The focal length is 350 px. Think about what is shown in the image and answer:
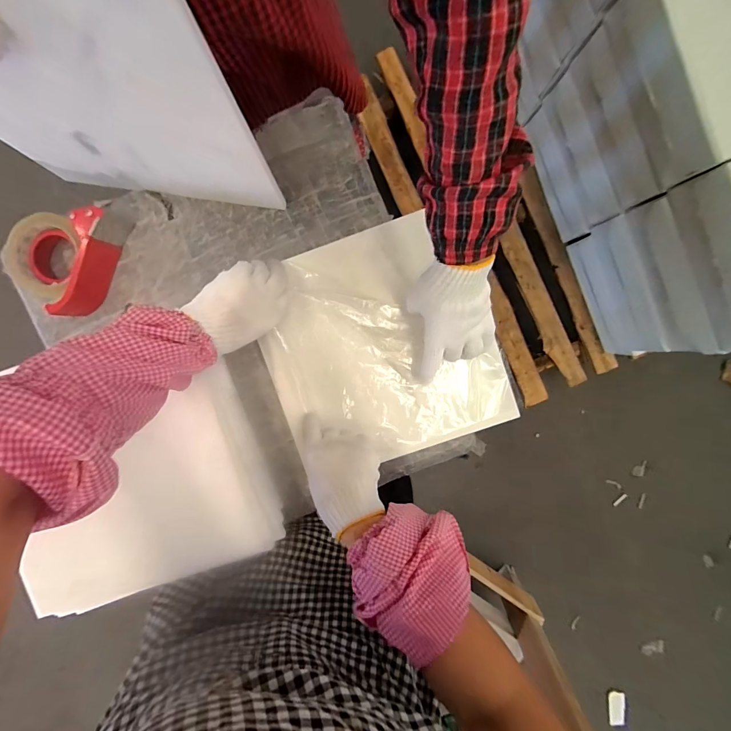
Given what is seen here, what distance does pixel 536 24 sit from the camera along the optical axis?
754 millimetres

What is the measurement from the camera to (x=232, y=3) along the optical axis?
36.7 cm

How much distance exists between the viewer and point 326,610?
482mm

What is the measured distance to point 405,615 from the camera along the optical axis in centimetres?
33.5

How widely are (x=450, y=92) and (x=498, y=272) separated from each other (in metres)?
0.843

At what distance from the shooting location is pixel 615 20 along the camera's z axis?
638 millimetres

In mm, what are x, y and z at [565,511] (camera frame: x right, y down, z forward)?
(713, 520, 1265)

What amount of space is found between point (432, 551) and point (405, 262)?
13.57 inches

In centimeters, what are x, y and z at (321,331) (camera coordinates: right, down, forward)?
(-5.9, -4.6, 48.0)

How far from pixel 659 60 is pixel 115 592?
115.6cm

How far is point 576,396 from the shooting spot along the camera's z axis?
1.160 m

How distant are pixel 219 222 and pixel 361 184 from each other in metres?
0.200

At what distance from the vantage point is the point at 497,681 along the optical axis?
295mm

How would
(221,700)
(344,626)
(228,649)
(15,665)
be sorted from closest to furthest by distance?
(221,700), (228,649), (344,626), (15,665)

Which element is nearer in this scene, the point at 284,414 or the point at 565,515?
the point at 284,414

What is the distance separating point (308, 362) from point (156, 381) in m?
0.209

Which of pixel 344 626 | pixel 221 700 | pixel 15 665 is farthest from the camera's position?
pixel 15 665

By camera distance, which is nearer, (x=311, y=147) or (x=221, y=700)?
(x=221, y=700)

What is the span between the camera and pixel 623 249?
0.820 metres

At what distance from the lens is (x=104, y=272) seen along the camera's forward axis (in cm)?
47.2

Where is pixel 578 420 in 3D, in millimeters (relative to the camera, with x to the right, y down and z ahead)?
(698, 179, 1162)

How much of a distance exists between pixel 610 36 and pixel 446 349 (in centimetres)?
72.4

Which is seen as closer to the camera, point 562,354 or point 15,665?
point 562,354
